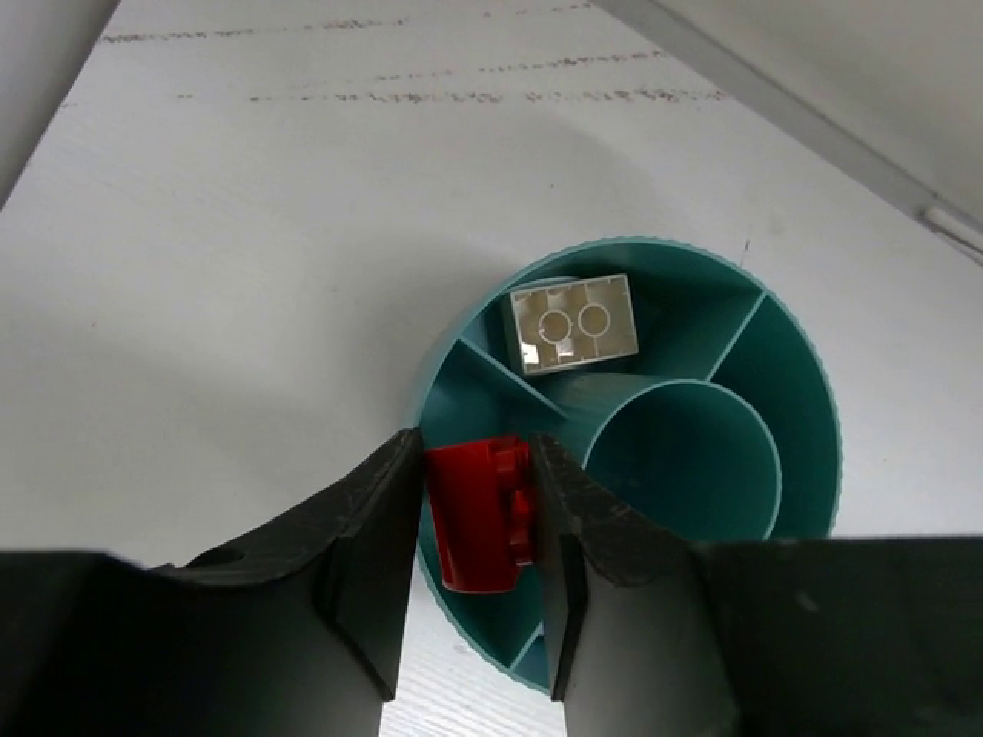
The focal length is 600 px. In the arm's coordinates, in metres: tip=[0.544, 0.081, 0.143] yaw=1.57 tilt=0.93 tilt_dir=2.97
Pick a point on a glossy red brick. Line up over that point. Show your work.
Glossy red brick: at (475, 530)
Spot straight below the gripper: (472, 442)
Offset right in the picture: about -0.001 m
Offset up in the picture: about -0.020 m
Picture right, in the arm's axes = (cos(yaw), sin(yaw)) = (cos(1.57), sin(1.57)) = (0.001, 1.000)
Picture up, in the arm's axes = (-sin(yaw), cos(yaw)) = (-1.000, 0.001)
Move = offset right * picture right + offset up * picture up = -0.001 * (0.001, 1.000) + (-0.020) * (-1.000, 0.001) = (0.020, -0.001) m
New position = tip + move = (0.544, 0.081) + (0.020, -0.001) = (0.564, 0.080) m
Distance to move = sqrt(0.020^2 + (-0.001)^2) = 0.02002 m
Lined up before moving (within 0.02 m)? 0.02002 >= 0.02, so no
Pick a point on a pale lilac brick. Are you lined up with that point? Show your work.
Pale lilac brick: at (575, 323)
Spot straight below the gripper: (472, 442)
Offset right in the picture: about 0.055 m
Offset up in the picture: about 0.039 m
Picture right, in the arm's axes = (cos(yaw), sin(yaw)) = (cos(1.57), sin(1.57)) = (0.001, 1.000)
Picture up, in the arm's axes = (-sin(yaw), cos(yaw)) = (-1.000, 0.001)
Move = offset right * picture right + offset up * picture up = 0.055 * (0.001, 1.000) + 0.039 * (-1.000, 0.001) = (-0.039, 0.055) m
New position = tip + move = (0.544, 0.081) + (-0.039, 0.055) = (0.505, 0.136) m
Distance to move = sqrt((-0.039)^2 + 0.055^2) = 0.067 m
Lined up (within 0.02 m)? 0.067 >= 0.02, so no
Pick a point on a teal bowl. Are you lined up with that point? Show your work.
Teal bowl: at (799, 384)
Spot straight below the gripper: (472, 442)
Offset right in the picture: about 0.126 m
Offset up in the picture: about 0.015 m
Picture right, in the arm's axes = (cos(yaw), sin(yaw)) = (cos(1.57), sin(1.57)) = (0.001, 1.000)
Picture up, in the arm's axes = (-sin(yaw), cos(yaw)) = (-1.000, 0.001)
Move = offset right * picture right + offset up * picture up = 0.126 * (0.001, 1.000) + 0.015 * (-1.000, 0.001) = (-0.015, 0.126) m
New position = tip + move = (0.544, 0.081) + (-0.015, 0.126) = (0.529, 0.207) m
Distance to move = sqrt((-0.015)^2 + 0.126^2) = 0.127 m
Lined up (within 0.02 m)? 0.127 >= 0.02, so no
